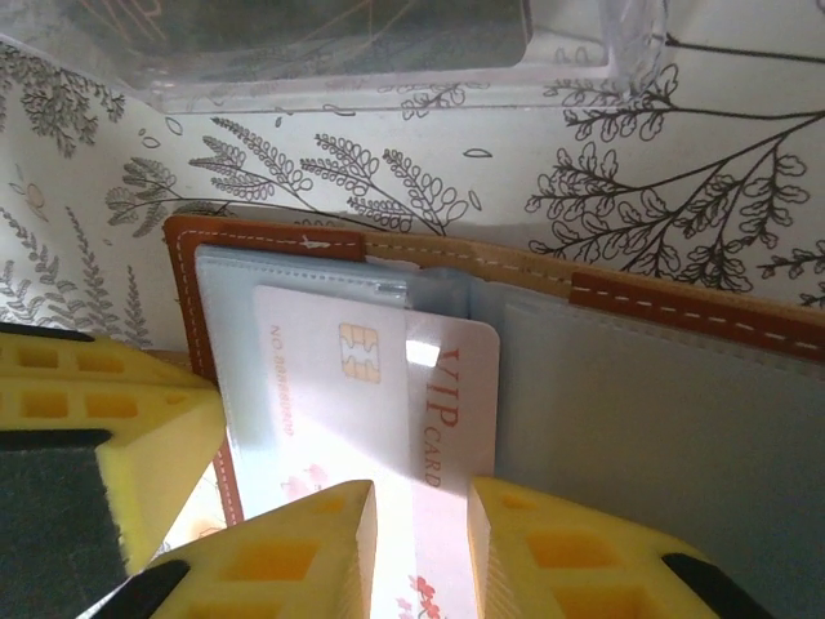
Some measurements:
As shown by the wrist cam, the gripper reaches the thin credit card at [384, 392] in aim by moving up.
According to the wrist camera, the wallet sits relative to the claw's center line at 1.0 in up.
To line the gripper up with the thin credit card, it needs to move 0.3 in to the left.
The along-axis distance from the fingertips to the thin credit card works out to 0.4 in.
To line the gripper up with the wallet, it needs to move 1.4 in to the right.
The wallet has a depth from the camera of 3.0 in.
